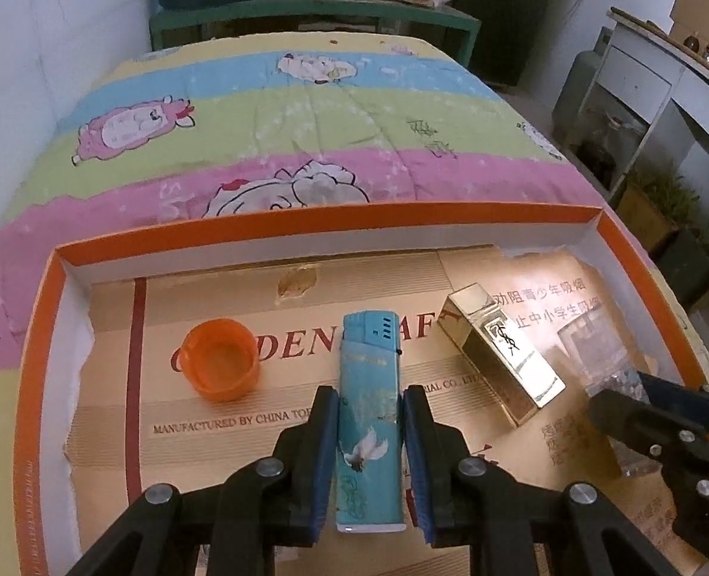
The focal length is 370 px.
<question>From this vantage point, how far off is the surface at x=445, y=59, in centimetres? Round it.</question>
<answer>44 centimetres</answer>
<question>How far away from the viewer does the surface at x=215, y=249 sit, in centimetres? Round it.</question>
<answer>15 centimetres</answer>
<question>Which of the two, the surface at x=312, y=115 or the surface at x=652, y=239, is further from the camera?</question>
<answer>The surface at x=652, y=239</answer>
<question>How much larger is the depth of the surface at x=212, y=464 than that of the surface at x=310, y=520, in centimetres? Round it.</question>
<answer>4 centimetres</answer>
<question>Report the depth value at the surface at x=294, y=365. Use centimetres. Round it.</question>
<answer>14 centimetres</answer>
